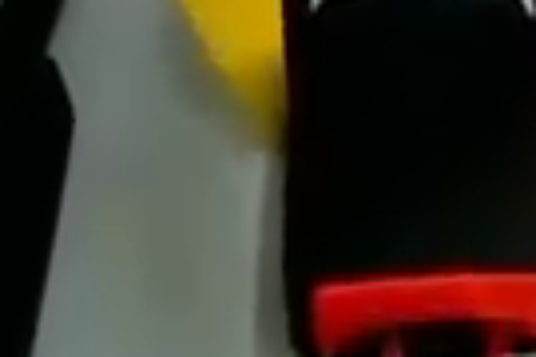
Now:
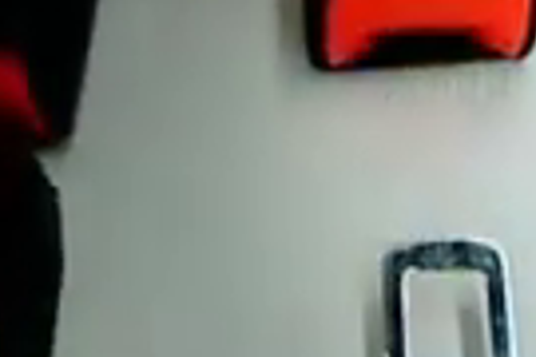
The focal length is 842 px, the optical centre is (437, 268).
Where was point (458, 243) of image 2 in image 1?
out of view
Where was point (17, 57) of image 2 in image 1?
out of view
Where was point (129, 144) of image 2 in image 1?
out of view
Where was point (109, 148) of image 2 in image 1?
out of view
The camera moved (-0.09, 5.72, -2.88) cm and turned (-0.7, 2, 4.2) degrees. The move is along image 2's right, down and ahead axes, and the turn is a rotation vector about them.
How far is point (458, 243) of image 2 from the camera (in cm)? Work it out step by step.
In image 1: out of view, so can't triangulate
Depth ≈ 16.0 cm
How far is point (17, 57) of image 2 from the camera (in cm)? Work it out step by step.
In image 1: out of view, so can't triangulate
Depth ≈ 14.4 cm
